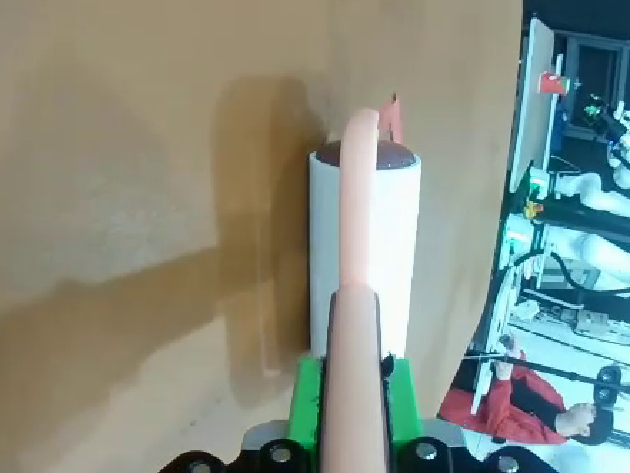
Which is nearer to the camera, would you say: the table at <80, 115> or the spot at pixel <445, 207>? The table at <80, 115> is closer.
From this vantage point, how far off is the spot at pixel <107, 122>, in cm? It's about 11.6 cm away.
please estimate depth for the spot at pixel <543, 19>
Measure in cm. Roughly 392.5 cm.
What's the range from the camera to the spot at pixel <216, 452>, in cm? Approximately 18.5 cm.
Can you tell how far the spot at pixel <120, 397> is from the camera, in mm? That's 135 mm.
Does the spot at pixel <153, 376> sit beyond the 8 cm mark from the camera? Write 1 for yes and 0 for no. 1
